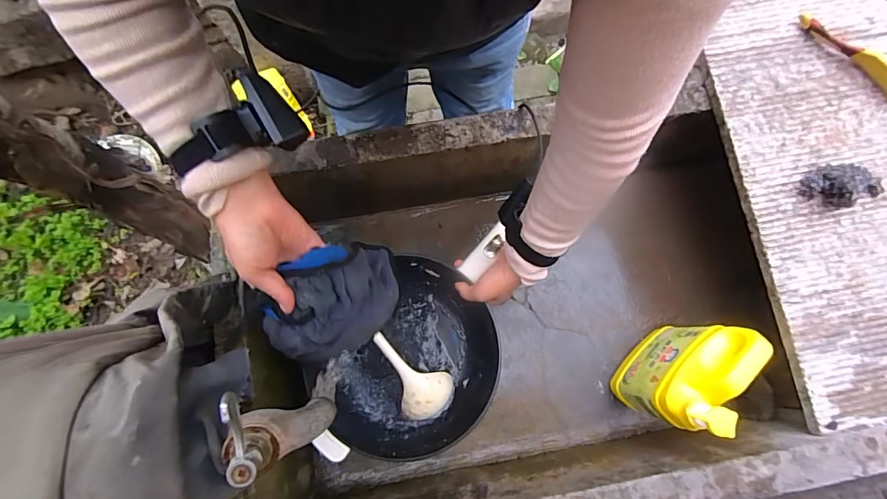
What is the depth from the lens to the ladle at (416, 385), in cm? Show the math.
Edges: (372, 340), (454, 389)
Real size across the line of sight ≈ 13.7 cm
Apparent size = √((454 - 372)² + (389 - 340)²) = 96 px
Focal length ≈ 420 px
Distance = focal length · real size / apparent size = 420 · 13.7 / 96 = 59.9 cm
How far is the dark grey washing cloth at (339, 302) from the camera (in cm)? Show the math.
Edges: (262, 305), (397, 304)
Real size across the line of sight ≈ 14.9 cm
Apparent size = √((397 - 262)² + (305 - 304)²) = 135 px
Distance = focal length · real size / apparent size = 420 · 14.9 / 135 = 46.4 cm
